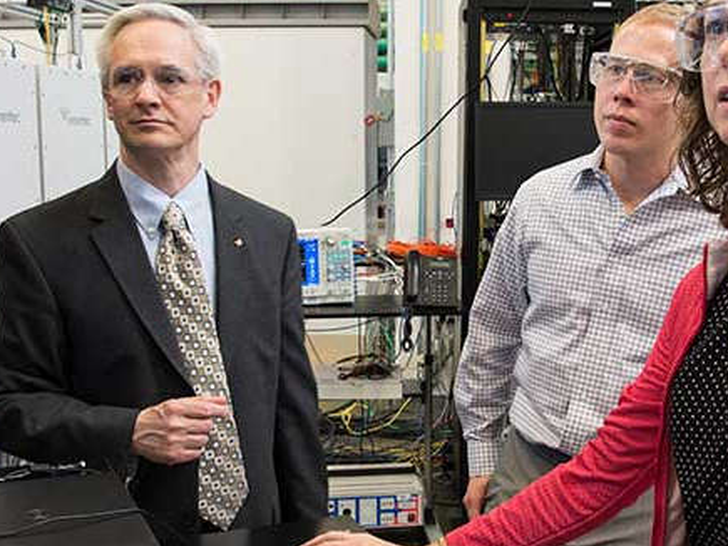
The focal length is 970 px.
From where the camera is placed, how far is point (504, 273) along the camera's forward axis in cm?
205

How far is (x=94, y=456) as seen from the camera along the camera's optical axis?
1.50 m

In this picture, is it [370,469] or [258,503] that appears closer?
[258,503]

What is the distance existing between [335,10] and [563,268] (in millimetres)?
6743

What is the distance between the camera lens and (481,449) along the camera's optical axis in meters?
2.09

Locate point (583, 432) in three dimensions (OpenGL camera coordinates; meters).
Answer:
(0.40, -0.29, -1.73)

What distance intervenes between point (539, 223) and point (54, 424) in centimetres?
98

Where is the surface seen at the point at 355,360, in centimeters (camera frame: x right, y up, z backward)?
(-4, -40, -438)

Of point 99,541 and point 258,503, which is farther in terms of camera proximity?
point 258,503

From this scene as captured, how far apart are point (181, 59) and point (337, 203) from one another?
5584mm

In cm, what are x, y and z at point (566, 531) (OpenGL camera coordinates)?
(27, -35, -127)

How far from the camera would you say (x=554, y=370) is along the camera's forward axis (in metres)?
1.82

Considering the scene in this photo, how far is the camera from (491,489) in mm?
1953

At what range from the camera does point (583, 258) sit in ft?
6.03

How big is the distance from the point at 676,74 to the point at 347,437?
3546mm

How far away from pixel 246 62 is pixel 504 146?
4455mm

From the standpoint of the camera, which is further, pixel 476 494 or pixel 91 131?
pixel 91 131

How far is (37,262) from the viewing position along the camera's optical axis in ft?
5.39

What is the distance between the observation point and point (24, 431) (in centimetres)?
156

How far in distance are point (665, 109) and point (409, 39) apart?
3.17 m

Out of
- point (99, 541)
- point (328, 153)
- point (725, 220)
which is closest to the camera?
point (99, 541)

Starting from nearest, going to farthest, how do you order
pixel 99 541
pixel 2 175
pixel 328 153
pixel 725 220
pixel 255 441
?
pixel 99 541, pixel 725 220, pixel 255 441, pixel 2 175, pixel 328 153

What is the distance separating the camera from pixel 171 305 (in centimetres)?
168
